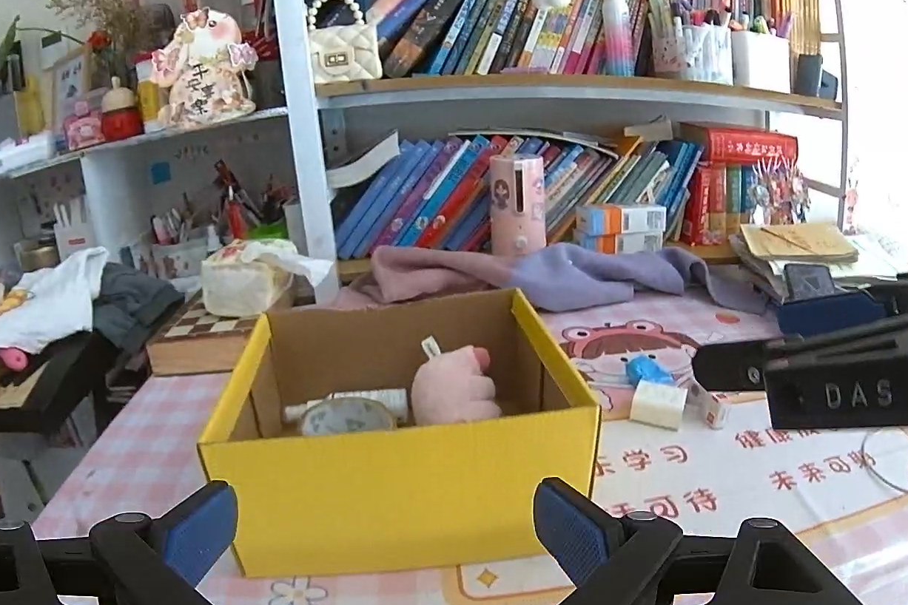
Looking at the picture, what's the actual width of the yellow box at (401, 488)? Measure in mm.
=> Approx. 240 mm
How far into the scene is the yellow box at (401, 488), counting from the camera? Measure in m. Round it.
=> Approx. 0.33 m
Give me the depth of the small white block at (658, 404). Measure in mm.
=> Approx. 471 mm
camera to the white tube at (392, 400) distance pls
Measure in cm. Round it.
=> Approx. 51 cm
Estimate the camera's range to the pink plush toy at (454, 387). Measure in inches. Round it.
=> Approx. 18 in
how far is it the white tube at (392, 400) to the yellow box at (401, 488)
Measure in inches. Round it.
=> Approx. 7 in
